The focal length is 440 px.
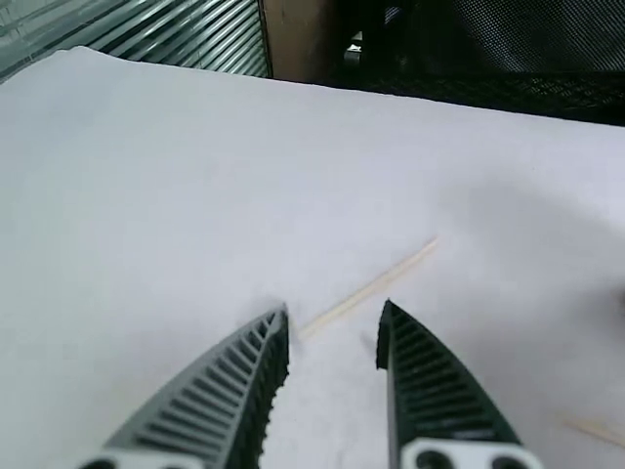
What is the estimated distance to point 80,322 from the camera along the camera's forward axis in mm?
246

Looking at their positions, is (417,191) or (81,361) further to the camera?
(417,191)

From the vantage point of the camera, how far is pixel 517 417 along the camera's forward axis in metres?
0.206

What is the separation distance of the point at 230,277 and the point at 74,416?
104 millimetres

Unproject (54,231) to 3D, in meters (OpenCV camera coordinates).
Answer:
(-0.161, 0.001, 0.289)

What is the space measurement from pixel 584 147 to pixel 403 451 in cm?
34.4

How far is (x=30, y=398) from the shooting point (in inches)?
8.59

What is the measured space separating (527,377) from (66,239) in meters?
0.277

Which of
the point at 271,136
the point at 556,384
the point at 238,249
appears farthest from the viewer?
the point at 271,136

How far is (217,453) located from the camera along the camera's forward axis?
0.269ft

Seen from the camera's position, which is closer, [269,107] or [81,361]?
[81,361]

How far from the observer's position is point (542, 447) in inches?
7.75

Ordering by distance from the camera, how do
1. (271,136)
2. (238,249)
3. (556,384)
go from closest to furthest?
(556,384)
(238,249)
(271,136)

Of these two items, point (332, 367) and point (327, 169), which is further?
point (327, 169)

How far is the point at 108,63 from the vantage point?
434mm

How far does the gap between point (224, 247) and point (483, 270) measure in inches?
6.23

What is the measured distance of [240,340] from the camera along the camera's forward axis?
0.384 ft

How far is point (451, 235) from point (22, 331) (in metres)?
0.255

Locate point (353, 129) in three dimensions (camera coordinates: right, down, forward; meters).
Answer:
(0.041, -0.082, 0.366)

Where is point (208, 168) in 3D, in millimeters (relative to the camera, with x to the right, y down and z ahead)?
(-71, -46, 333)

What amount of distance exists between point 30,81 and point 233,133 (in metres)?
0.215

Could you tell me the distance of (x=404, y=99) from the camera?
0.397m

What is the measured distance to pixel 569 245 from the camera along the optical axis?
274 millimetres
